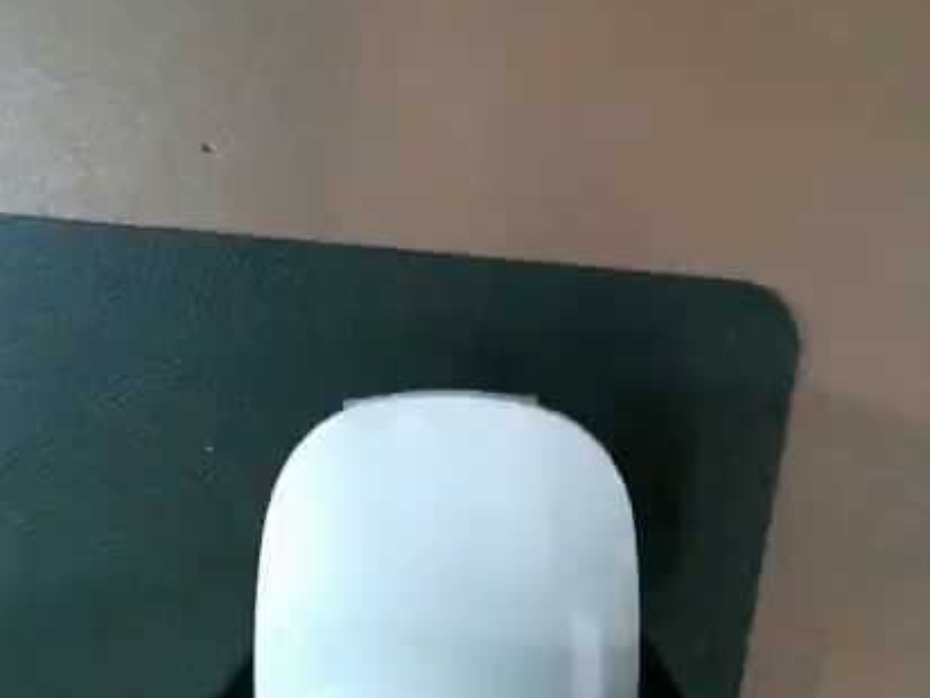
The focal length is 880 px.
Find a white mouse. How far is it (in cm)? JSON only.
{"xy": [448, 606], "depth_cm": 13.1}
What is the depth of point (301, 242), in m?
0.154
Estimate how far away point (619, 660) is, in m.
0.132
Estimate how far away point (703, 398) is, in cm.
15.3
